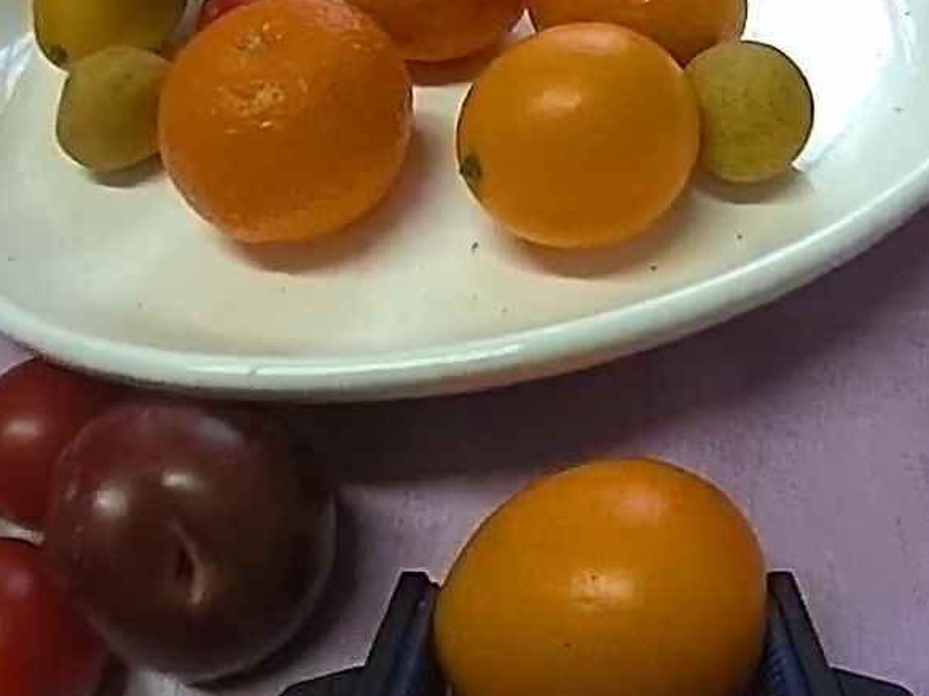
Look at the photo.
Q: the orange tomato near (580, 132), width
(Unit: centimetres) Tell me briefly.
A: Approximately 3.8cm.
Q: Can you tell me whether the orange tomato near (580, 132) or the orange fruit near (598, 615) is closer to the camera? Answer in a sentence.
A: Pretty sure it's the orange fruit.
Q: What is the direct line distance between the orange tomato near (580, 132) and the orange fruit near (598, 615)? (Unit: centimetres) Answer in a sentence.
A: I'd say 7.7cm.
